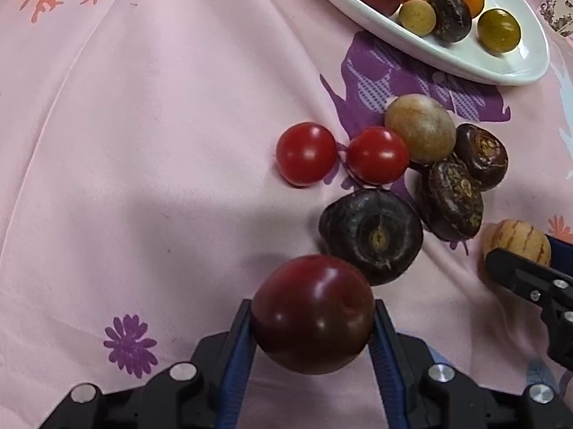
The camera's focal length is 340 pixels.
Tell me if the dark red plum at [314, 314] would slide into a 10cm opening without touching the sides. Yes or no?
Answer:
yes
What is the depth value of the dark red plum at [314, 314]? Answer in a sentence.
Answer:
Measured from the camera, the dark red plum at [314, 314] is 9.6cm away.
